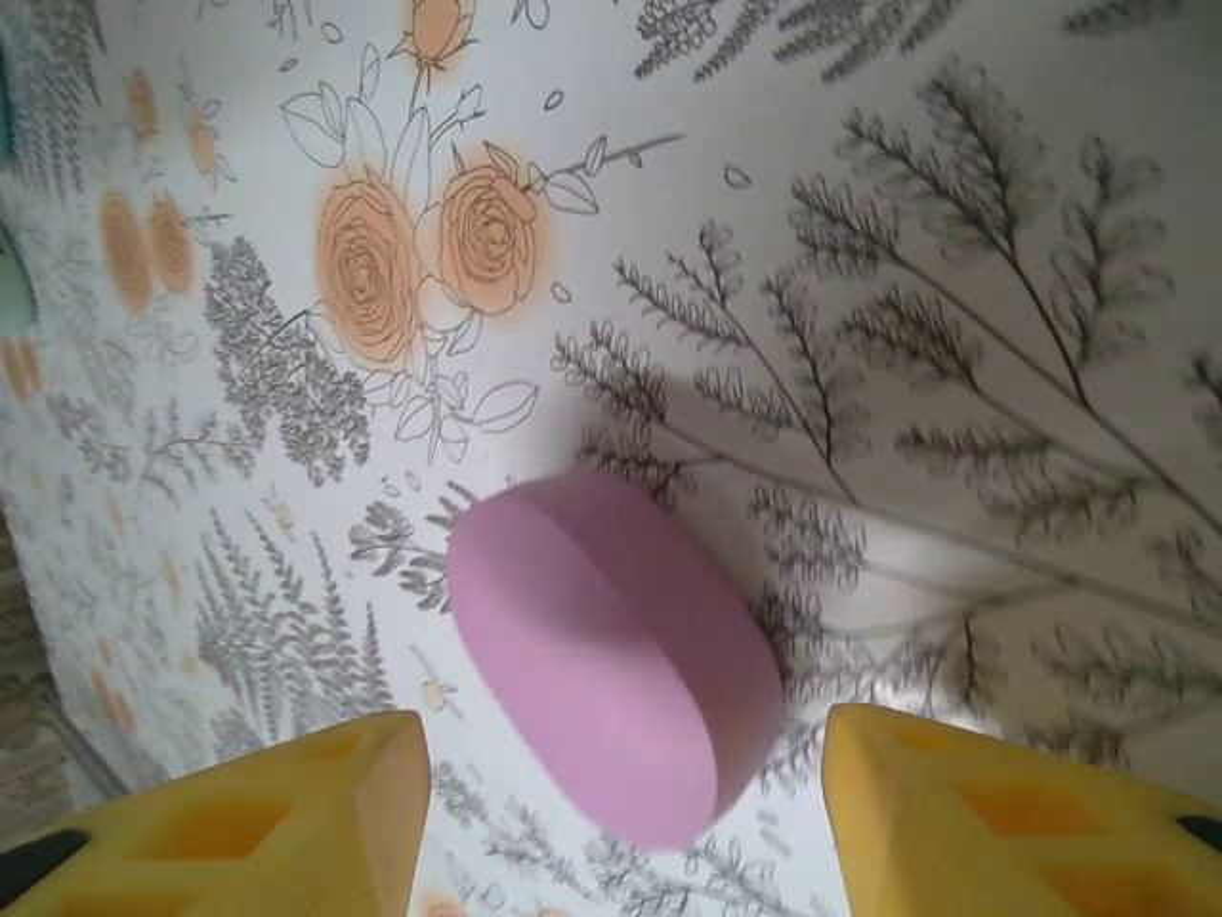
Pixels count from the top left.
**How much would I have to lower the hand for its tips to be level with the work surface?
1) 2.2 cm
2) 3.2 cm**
2) 3.2 cm

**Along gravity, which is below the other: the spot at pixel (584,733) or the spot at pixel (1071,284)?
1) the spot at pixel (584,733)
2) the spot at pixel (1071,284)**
2) the spot at pixel (1071,284)

